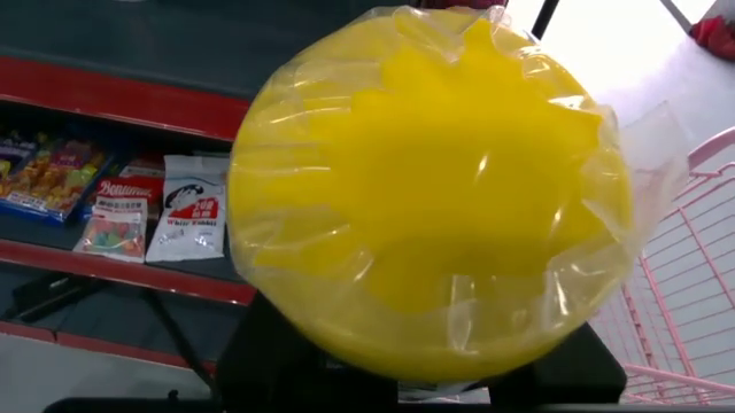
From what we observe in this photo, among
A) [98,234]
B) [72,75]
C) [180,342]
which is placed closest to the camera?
[72,75]

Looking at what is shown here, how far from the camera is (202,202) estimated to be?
71.6 centimetres

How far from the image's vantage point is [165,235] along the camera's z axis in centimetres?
69.2

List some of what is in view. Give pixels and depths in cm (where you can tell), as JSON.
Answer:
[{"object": "wrapped can", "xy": [431, 196]}, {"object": "pink cart", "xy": [695, 310]}, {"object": "shelf", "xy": [115, 98], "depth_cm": 34.9}]

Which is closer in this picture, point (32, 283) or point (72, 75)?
point (72, 75)

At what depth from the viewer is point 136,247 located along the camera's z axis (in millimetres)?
685

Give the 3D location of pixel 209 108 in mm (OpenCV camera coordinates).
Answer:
(-143, -91, 345)

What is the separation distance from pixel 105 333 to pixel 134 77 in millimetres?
928

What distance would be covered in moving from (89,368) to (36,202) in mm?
554

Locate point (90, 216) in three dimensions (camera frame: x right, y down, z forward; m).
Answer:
(-0.523, 0.018, 0.713)

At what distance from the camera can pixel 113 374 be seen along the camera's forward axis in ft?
3.284

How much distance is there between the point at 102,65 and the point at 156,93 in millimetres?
58

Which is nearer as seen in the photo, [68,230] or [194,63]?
[194,63]

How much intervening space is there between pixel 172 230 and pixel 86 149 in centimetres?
29.1

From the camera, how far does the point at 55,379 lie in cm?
98.6

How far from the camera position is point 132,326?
1.007 metres

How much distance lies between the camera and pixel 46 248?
2.230ft

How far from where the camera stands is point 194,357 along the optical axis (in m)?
0.966
